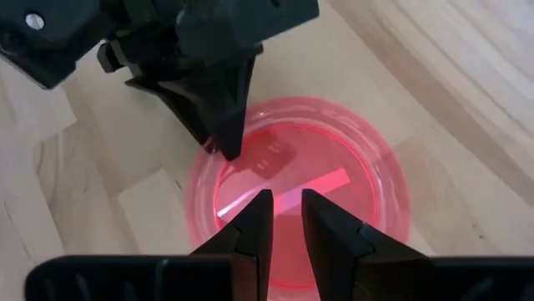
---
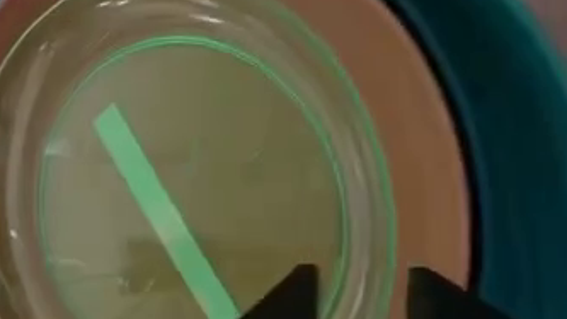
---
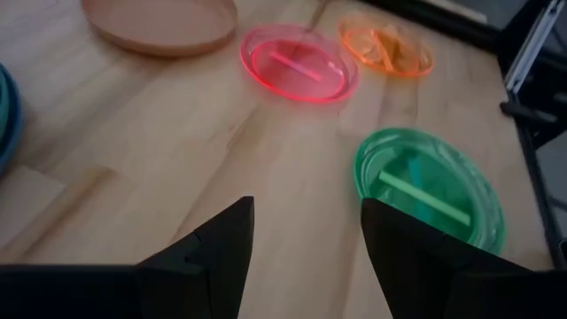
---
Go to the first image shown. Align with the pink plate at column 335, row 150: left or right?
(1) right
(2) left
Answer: (1)
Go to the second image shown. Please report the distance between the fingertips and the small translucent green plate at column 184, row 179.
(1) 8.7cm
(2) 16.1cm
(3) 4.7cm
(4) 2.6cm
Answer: (1)
